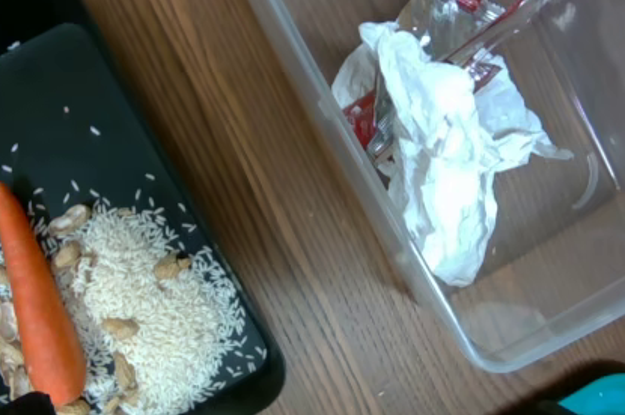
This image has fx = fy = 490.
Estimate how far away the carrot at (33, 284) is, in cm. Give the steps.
True span ≈ 13.4 cm
Edge pixels: (5, 186), (67, 404)
Span in pixels = sqrt((67 - 5)^2 + (404 - 186)^2) = 227 px
Distance from the camera = focal length * true span / span in pixels = 490 * 13.4 / 227 = 28.9 cm
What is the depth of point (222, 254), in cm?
30.6
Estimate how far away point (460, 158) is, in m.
0.260
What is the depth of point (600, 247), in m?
0.331
